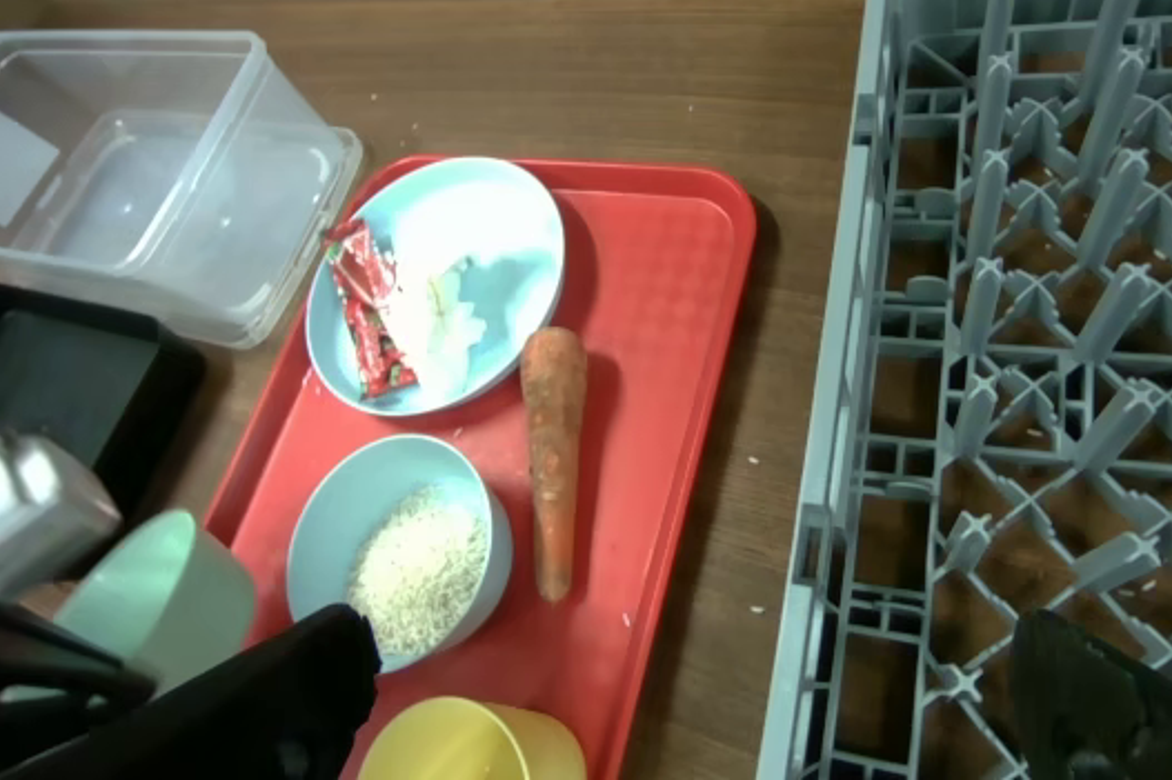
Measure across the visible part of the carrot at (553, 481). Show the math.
Actual size ≈ 14.3 cm
Edges: (553, 327), (553, 601)
Size in pixels = 601 - 327 = 274 px
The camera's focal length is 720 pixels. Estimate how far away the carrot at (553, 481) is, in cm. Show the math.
Distance = focal length * actual size / size in pixels = 720 * 14.3 / 274 = 37.6 cm
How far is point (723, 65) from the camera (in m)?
0.49
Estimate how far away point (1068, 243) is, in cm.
36.0
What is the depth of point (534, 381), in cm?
38.7
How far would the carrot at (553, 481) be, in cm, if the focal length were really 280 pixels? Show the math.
Distance = focal length * actual size / size in pixels = 280 * 14.3 / 274 = 14.6 cm
